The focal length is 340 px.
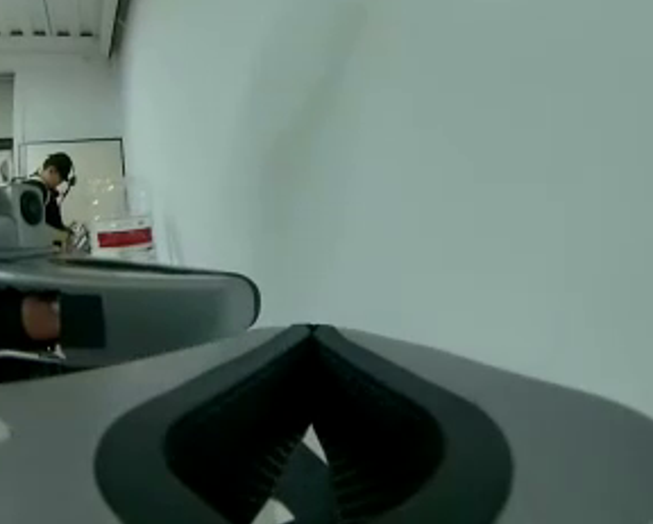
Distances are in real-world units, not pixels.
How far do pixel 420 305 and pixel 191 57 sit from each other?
35.03 inches

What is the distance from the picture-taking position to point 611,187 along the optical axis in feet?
0.599

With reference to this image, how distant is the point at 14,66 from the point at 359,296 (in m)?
4.310

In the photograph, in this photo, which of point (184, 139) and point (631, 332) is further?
point (184, 139)

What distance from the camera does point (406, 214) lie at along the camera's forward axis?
0.336 m

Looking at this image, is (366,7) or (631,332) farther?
(366,7)

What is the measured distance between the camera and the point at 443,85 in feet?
0.840

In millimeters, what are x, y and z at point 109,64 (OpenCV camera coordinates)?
(-2394, -1981, 2904)

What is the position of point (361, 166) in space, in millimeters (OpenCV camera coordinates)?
(40, -105, 371)

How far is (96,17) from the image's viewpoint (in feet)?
7.581

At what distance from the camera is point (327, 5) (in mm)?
336

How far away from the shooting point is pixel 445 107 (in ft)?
0.861

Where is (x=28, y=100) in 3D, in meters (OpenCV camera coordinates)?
(-3.102, -1.423, 2.583)

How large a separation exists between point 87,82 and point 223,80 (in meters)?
3.485

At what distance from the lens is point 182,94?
92.6 cm

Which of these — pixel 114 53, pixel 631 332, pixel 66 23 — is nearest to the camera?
pixel 631 332

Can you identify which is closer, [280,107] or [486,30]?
[486,30]

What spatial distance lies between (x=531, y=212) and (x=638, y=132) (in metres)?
0.094

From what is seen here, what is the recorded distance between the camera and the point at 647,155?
157mm

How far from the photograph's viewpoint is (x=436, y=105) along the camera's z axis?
0.883 ft

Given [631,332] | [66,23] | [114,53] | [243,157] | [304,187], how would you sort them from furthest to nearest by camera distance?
[114,53]
[66,23]
[243,157]
[304,187]
[631,332]

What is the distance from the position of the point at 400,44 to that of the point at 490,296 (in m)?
0.247

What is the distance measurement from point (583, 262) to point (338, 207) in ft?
0.911
